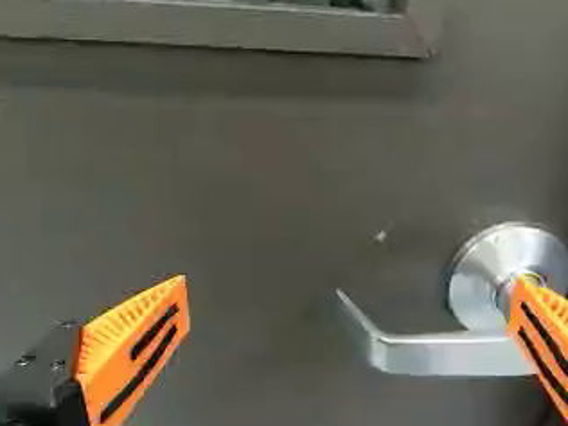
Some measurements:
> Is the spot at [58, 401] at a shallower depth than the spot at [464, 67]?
Yep.
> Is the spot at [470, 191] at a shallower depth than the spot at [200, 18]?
Nope.
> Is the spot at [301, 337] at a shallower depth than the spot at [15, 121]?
Nope.
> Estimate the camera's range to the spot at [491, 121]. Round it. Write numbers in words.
Twenty-two centimetres.
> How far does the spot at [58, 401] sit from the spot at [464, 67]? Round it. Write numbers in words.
Twenty-two centimetres.
